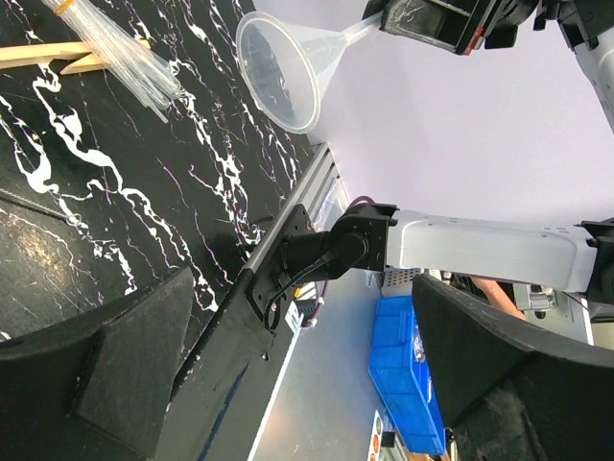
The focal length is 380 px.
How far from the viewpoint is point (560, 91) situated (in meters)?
0.58

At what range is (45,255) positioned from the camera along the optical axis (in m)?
0.23

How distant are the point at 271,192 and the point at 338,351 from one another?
0.919 ft

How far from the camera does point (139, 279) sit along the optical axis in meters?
0.29

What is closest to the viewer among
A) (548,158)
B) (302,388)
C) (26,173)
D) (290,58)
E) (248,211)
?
(290,58)

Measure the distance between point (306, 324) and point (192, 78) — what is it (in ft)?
1.11

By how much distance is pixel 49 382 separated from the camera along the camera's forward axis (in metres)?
0.07

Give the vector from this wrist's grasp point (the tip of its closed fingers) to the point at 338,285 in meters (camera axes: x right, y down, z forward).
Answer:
(0.053, 0.069, 0.495)

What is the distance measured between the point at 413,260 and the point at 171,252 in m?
0.25

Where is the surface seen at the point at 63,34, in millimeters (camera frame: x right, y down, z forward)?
(-177, -144, 267)

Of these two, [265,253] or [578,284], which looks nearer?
[578,284]

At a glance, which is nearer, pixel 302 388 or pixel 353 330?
pixel 302 388

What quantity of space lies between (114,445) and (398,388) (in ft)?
2.35

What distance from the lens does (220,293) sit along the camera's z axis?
37.4 centimetres

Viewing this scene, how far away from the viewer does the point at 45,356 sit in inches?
2.56

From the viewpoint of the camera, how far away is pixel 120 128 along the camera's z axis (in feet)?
0.98

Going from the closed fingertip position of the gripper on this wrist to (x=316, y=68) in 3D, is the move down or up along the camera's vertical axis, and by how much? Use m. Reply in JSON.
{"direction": "up", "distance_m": 0.100}

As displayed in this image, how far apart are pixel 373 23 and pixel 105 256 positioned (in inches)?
9.41

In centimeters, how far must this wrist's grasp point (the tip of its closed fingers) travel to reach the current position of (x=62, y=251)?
18.4

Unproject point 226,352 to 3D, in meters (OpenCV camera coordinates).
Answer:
(-0.080, 0.116, 0.365)

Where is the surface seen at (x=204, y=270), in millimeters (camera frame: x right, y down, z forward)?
(-100, 35, 360)

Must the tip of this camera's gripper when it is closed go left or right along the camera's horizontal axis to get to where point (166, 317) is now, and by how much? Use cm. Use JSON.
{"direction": "left", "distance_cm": 4.4}

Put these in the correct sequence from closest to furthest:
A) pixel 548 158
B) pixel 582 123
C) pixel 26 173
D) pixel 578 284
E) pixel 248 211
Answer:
pixel 26 173, pixel 578 284, pixel 248 211, pixel 582 123, pixel 548 158

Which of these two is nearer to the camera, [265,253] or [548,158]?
[265,253]

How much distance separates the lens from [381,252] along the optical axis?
1.352 feet

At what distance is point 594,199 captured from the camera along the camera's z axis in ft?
2.17

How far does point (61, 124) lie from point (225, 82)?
9.04 inches
